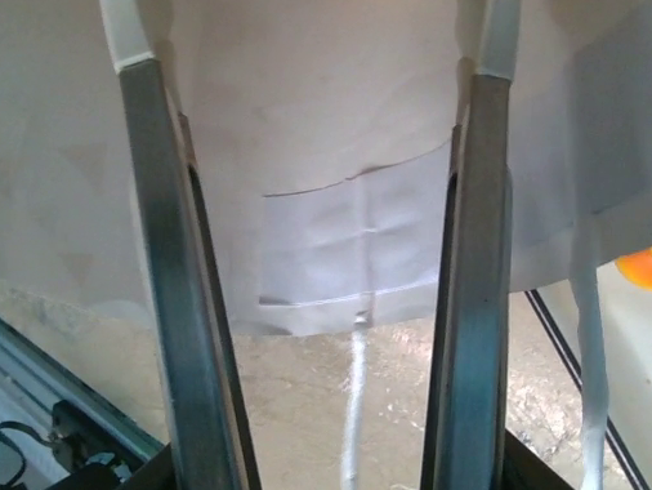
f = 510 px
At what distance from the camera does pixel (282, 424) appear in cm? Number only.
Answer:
31.9
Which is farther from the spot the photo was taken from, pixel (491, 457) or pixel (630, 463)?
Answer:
pixel (630, 463)
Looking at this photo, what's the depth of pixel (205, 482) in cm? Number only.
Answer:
6.7
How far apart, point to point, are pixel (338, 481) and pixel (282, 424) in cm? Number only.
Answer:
4.9
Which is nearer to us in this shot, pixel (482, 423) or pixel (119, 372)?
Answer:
pixel (482, 423)
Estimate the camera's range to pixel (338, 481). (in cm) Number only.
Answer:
30.2
